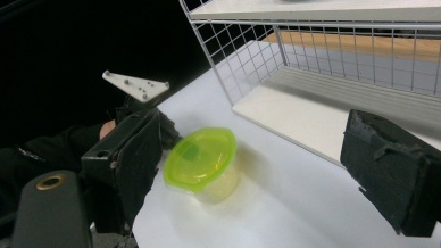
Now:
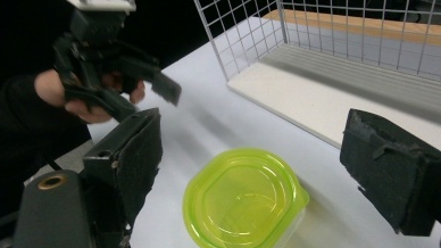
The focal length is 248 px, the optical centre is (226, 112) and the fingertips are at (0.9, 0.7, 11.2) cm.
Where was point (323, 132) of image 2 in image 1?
[324, 151]
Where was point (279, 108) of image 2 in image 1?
[281, 129]
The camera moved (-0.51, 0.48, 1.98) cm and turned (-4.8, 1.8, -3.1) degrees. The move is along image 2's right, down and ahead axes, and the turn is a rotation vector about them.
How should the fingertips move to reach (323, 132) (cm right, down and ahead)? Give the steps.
Match in image 1: (324, 151)
Lens distortion: small
Without the rotation = (324, 151) rotated by (4.8, -1.8, 3.1) degrees = (313, 135)
Shift in x = 313 - 323 = -10 px
Pixels from centre = 313 - 226 = 87 px
Depth = (focal length * move right - pixels from centre * move ahead) / shift = (248 * (-0.51) - 87 * 1.98) / (-10) = (-126.48 - 172.26) / (-10) = -298.74 / (-10) = 29.9 cm
Right of the camera = (x - centre x) * depth / focal length = (323 - 226) * 29.9 / 248 = 11.7 cm
Down from the camera = (y - centre y) * depth / focal length = (132 - 112) * 29.9 / 248 = 2.4 cm
From the fingertips = (right, down, depth) - fingertips = (11.7, 2.4, 29.9) - (0.9, 0.7, 11.2) = (10.8, 1.7, 18.7) cm
Between the fingers? no
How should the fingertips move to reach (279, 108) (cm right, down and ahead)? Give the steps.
Match in image 1: (281, 129)
Lens distortion: small
Without the rotation = (281, 129) rotated by (4.8, -1.8, 3.1) degrees = (272, 111)
Shift in x = 272 - 279 = -7 px, too small to triangulate
Depth ~ 35.7 cm
Right of the camera ~ 7.5 cm
Down from the camera ~ -0.5 cm
From the fingertips = (right, down, depth) - fingertips = (7.5, -0.5, 35.7) - (0.9, 0.7, 11.2) = (6.6, -1.2, 24.5) cm
Between the fingers? no
